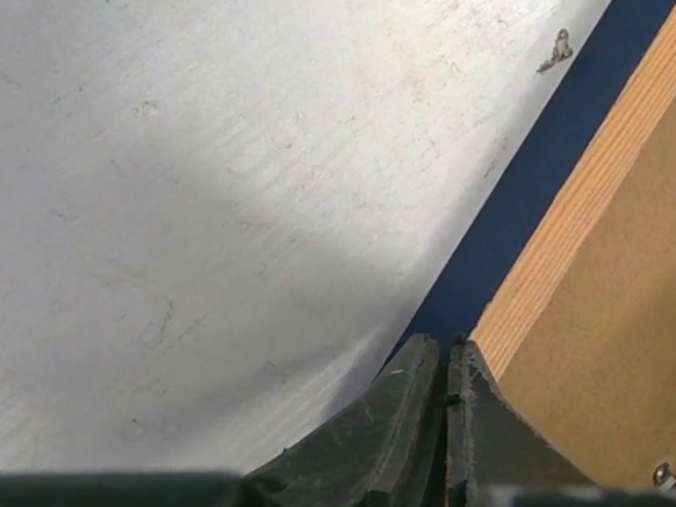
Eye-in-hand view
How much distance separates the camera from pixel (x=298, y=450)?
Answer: 8.9cm
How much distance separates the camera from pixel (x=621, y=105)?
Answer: 15.3cm
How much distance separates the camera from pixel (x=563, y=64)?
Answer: 15.7cm
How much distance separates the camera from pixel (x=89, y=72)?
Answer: 12.1cm
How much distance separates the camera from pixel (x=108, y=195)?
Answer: 12.8cm
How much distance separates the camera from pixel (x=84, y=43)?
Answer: 11.9cm
